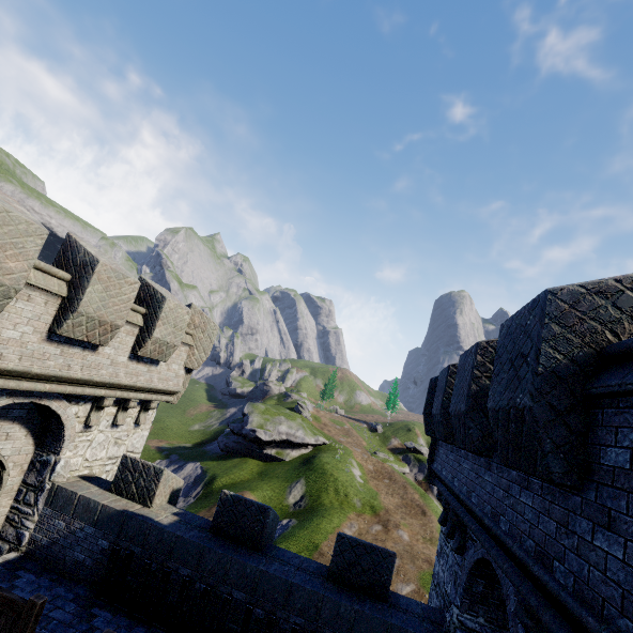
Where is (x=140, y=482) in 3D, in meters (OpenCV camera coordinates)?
(-4.55, 4.33, 8.88)

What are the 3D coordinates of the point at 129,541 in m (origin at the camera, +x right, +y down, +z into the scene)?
(-4.31, 5.22, 7.89)

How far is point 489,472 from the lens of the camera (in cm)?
521

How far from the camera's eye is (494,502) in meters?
4.72

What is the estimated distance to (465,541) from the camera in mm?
7082

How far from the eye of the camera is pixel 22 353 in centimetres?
703

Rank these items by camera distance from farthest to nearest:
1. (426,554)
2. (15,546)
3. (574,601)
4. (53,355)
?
1. (426,554)
2. (15,546)
3. (53,355)
4. (574,601)

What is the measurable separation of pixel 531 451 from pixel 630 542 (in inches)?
39.3

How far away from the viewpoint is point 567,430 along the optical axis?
2.98 m

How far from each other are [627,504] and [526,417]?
0.96 metres

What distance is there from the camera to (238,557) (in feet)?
24.4

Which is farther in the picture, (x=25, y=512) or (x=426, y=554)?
(x=426, y=554)

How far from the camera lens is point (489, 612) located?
20.5 feet

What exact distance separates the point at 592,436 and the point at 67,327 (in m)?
9.00

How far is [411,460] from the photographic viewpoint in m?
58.5

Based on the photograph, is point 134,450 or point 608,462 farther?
point 134,450

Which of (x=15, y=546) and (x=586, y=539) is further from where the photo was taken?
(x=15, y=546)

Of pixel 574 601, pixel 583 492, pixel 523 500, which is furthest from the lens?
pixel 523 500

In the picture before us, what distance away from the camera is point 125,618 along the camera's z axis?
7.15 metres

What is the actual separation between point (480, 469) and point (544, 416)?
318cm

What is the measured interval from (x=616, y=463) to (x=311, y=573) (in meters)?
7.28

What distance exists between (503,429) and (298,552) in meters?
32.1

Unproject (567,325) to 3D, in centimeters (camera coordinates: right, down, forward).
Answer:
(241, 9, 323)
